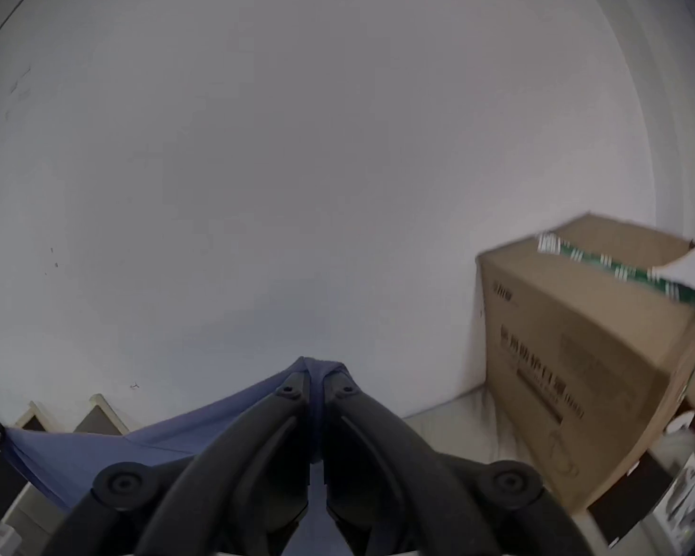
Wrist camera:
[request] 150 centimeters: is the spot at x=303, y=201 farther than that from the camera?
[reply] No.
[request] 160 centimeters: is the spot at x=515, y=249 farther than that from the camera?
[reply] No.
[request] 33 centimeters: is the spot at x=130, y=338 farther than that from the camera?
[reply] Yes.
